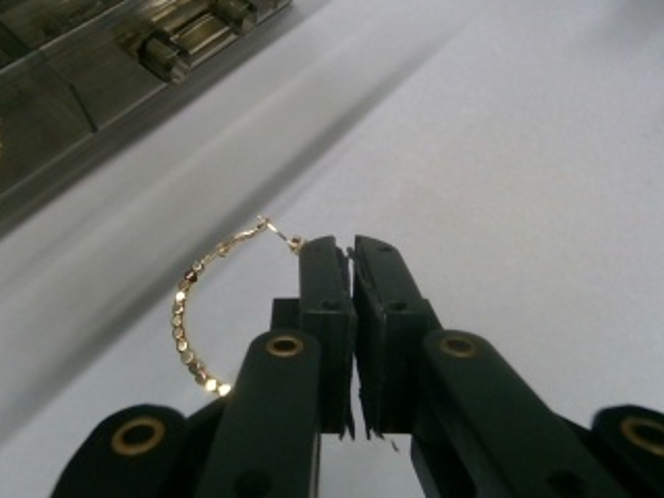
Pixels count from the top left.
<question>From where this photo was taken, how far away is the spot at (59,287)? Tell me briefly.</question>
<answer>Depth: 168 mm.</answer>
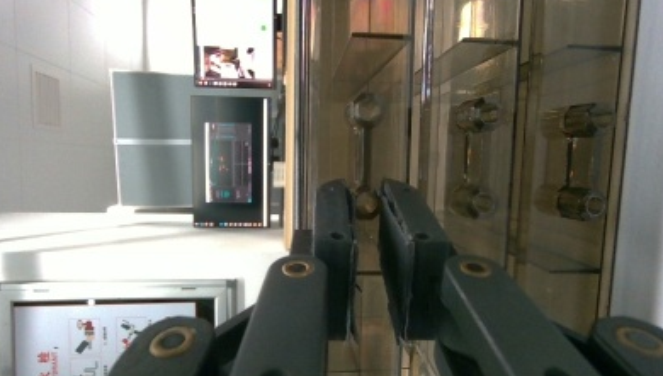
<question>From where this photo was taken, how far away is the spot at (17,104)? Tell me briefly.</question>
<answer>Depth: 2404 mm.</answer>
